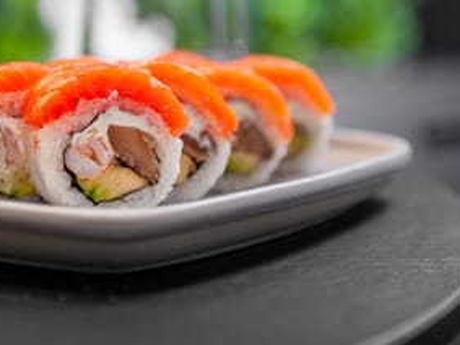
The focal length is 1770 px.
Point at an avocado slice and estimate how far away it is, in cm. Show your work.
Pixel: (111, 184)
Edges: (82, 189), (145, 179)
Span in pixels = √((145 - 82)² + (189 - 179)²) = 64 px
True span ≈ 2.0 cm
Depth = focal length × true span / span in pixels = 1770 × 2.0 / 64 = 55.3 cm
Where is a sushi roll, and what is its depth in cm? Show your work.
Pixel: (104, 135)
Edges: (23, 114), (179, 157)
Span in pixels = √((179 - 23)² + (157 - 114)²) = 162 px
True span ≈ 4.9 cm
Depth = focal length × true span / span in pixels = 1770 × 4.9 / 162 = 53.5 cm
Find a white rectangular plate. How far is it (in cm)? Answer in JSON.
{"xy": [77, 231], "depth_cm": 51.1}
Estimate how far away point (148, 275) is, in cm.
52.9
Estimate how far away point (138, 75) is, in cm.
53.9
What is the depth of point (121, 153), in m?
0.543
